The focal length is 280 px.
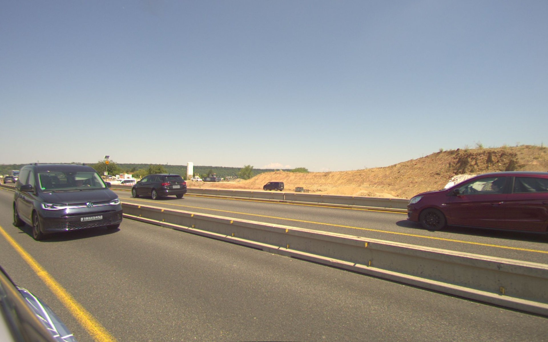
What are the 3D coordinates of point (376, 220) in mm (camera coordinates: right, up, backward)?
(3244, -1471, -8613)

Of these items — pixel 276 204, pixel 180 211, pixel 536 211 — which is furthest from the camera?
pixel 276 204

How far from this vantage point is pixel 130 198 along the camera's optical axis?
18489 mm

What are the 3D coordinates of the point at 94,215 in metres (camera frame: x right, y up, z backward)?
(-5.07, -1.28, -8.23)

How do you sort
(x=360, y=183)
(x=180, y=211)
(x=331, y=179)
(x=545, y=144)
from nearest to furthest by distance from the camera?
(x=180, y=211)
(x=545, y=144)
(x=360, y=183)
(x=331, y=179)

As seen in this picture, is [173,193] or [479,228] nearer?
[479,228]

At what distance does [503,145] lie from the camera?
3764cm

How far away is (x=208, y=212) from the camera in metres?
11.0

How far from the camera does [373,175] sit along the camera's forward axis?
2096 inches

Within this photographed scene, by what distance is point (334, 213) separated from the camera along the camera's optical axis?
10.4 metres

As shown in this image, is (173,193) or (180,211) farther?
(173,193)

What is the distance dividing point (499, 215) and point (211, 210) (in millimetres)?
9103

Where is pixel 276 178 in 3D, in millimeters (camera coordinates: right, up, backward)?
(1672, -2065, -74582)

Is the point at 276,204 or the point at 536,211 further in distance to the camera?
the point at 276,204

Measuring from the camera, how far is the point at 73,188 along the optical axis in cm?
822

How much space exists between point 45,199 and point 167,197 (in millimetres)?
8443

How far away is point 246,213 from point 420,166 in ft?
139

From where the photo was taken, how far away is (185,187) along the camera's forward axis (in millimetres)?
16114

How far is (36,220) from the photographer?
287 inches

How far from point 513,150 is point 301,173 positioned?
143ft

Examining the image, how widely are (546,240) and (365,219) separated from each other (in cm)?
412

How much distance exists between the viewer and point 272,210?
11546mm

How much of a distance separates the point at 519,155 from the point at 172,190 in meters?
36.3
